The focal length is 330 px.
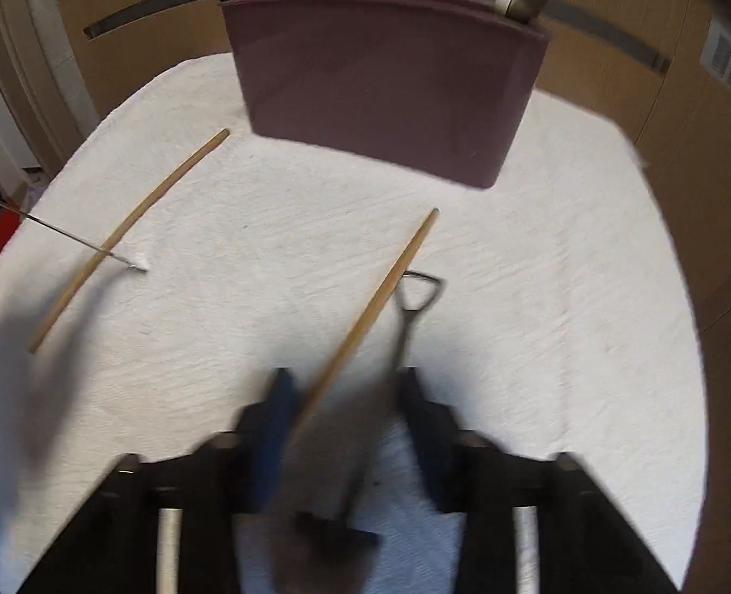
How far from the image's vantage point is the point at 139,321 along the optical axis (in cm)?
13.5

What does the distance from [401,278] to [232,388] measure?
0.289ft

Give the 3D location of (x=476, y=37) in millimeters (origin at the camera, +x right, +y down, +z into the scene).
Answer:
(53, -116, 110)

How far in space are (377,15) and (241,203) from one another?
0.415 feet

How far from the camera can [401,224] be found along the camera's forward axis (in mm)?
169

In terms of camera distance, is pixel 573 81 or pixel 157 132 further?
pixel 573 81

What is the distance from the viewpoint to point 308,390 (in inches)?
4.90

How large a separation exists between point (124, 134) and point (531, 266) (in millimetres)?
348

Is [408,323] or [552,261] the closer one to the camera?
[408,323]

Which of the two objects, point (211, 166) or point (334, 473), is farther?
point (211, 166)

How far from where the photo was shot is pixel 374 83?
0.150m

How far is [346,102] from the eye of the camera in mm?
167

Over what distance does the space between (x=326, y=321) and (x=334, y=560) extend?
0.098 meters

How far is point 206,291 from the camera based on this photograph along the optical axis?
14.5 centimetres

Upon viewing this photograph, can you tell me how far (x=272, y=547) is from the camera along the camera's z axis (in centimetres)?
9.2

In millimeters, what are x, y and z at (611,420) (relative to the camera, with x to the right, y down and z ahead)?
(117, 58, 117)

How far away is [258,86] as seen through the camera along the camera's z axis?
0.174m
